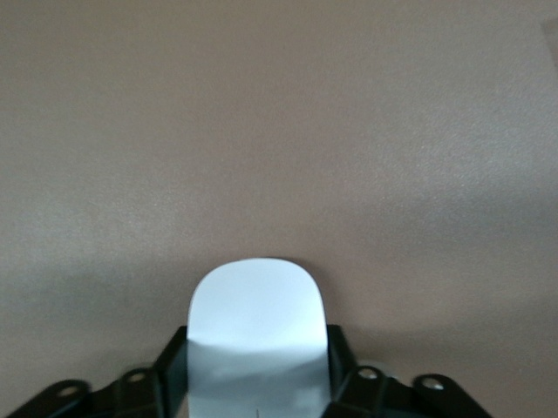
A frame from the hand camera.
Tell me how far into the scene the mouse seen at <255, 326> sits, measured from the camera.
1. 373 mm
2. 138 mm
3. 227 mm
2
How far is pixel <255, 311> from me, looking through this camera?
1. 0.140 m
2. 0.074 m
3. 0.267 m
1
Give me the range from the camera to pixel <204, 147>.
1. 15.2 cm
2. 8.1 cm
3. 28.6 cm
1
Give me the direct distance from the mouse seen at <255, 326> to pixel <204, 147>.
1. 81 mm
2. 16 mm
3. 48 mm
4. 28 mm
1
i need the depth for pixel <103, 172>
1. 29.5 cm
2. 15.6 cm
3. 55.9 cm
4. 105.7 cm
2
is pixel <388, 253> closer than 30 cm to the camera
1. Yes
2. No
1
